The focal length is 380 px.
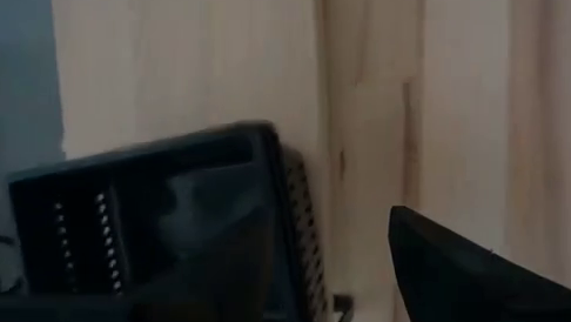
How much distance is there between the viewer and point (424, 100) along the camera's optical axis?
20.7 cm

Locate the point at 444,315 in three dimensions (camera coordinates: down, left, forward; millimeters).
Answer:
(31, -32, 74)

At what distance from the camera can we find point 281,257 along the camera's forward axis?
151mm

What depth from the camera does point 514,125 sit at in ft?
0.625

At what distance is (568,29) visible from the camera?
17.5 centimetres

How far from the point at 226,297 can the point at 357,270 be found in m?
0.193

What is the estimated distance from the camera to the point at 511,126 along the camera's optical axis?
191 mm

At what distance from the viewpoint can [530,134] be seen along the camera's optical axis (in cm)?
18.8

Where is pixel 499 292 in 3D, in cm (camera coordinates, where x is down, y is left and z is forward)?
(2.1, -3.5, 5.9)

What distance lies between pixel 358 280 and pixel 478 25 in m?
0.163

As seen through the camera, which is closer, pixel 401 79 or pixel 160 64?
pixel 401 79

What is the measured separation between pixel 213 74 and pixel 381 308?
0.180m

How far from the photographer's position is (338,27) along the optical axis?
0.221 meters

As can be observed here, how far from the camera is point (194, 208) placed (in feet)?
0.712

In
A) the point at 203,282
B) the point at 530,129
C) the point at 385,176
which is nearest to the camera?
the point at 203,282

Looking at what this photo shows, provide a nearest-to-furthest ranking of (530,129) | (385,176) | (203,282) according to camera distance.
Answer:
1. (203,282)
2. (530,129)
3. (385,176)

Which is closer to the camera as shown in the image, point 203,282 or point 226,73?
point 203,282

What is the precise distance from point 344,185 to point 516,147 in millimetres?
96

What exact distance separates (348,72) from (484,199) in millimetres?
104

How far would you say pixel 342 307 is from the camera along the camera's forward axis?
236 mm

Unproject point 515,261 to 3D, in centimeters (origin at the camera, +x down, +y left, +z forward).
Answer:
(5.5, -12.5, 20.0)

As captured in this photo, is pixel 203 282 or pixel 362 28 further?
pixel 362 28
